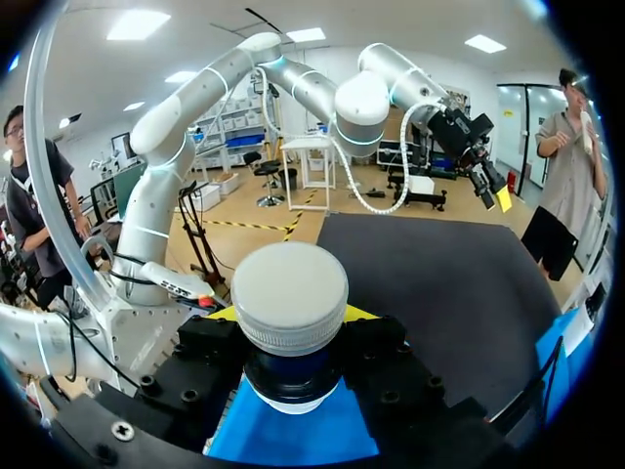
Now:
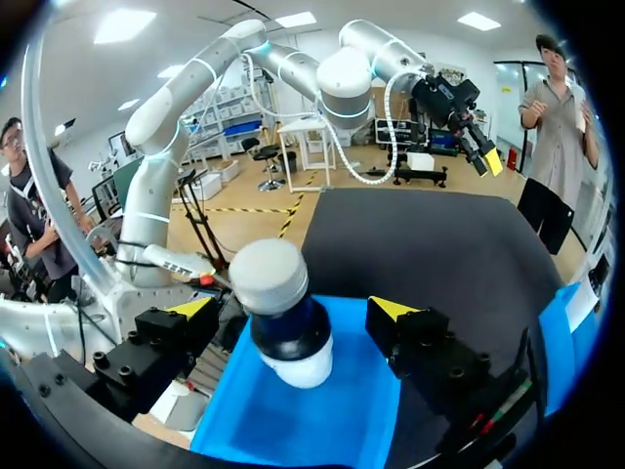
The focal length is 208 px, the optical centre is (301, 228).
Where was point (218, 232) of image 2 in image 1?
[214, 245]
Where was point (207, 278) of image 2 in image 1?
[206, 300]
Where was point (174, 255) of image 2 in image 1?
[172, 274]
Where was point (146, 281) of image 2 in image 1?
[142, 299]
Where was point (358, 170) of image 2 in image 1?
[359, 191]
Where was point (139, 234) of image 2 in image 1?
[137, 249]
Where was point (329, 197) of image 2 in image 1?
[333, 222]
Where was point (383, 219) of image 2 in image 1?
[388, 248]
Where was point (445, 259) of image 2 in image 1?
[449, 291]
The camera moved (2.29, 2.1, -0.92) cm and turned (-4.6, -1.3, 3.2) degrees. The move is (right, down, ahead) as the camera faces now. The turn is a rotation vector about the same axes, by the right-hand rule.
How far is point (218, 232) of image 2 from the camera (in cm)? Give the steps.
In image 1: (214, 245)
Lens distortion: small
With the camera's turn undone = (214, 245) rotated by (4.6, 1.3, -3.2) degrees = (220, 233)
Parallax in x = 220 - 218 = 2 px, too small to triangulate
Depth: about 189.3 cm
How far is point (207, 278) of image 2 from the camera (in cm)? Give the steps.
In image 1: (206, 300)
Lens distortion: too large to triangulate
Depth: about 40.1 cm
